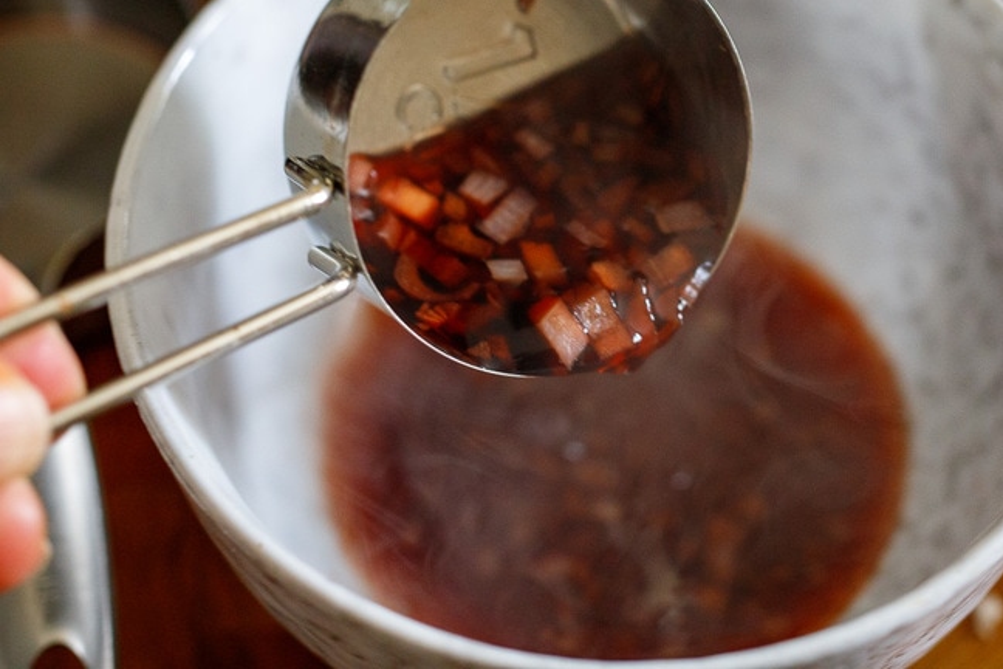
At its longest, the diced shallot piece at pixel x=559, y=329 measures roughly 1.1 cm.
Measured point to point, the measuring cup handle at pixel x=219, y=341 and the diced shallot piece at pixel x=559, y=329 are 6.2 cm apart.
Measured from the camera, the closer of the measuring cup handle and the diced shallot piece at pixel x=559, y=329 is the measuring cup handle.
